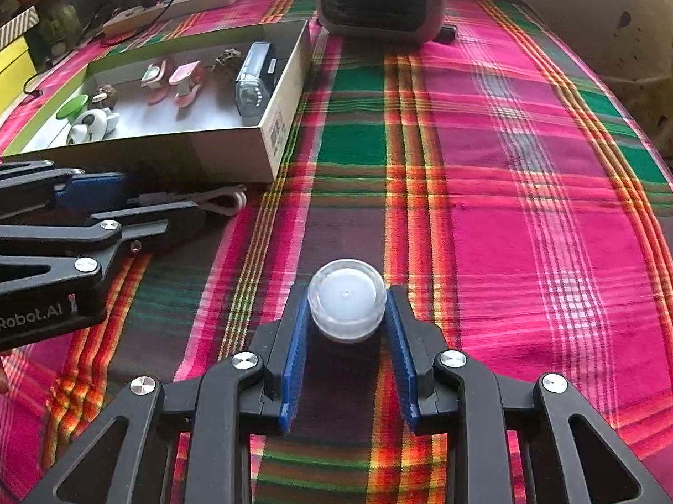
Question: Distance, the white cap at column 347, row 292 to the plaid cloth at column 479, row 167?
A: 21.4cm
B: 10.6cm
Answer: B: 10.6cm

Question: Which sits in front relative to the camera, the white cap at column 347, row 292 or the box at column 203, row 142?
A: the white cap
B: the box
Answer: A: the white cap

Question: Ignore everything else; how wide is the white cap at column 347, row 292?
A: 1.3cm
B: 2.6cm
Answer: B: 2.6cm

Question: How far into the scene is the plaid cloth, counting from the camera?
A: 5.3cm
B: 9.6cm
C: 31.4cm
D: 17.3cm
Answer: D: 17.3cm

